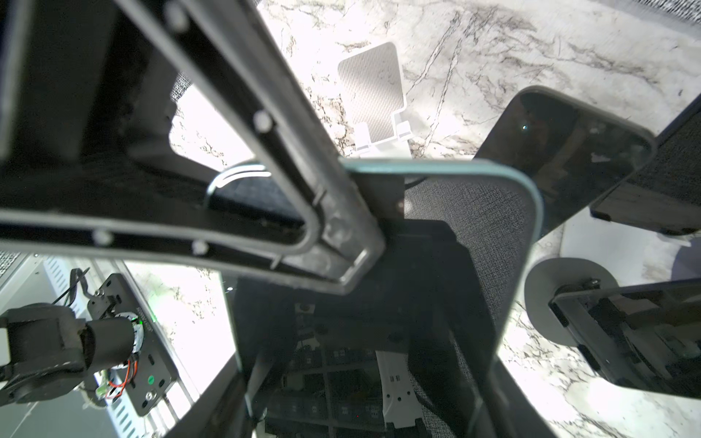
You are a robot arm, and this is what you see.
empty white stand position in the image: [373, 99]
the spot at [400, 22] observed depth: 38 cm
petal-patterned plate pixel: Not found
